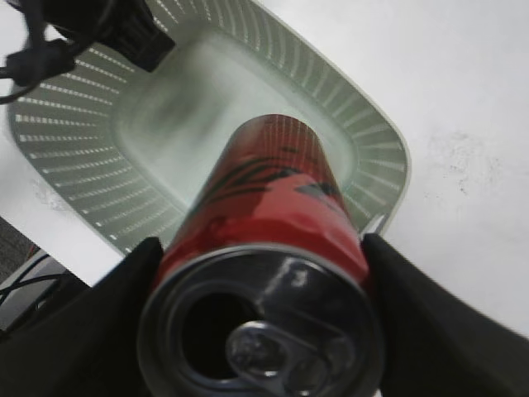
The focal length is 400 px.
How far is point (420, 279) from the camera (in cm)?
9.3
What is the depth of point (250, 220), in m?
0.095
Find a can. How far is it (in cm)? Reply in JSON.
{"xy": [258, 310], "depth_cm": 8.9}
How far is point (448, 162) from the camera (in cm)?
33.2
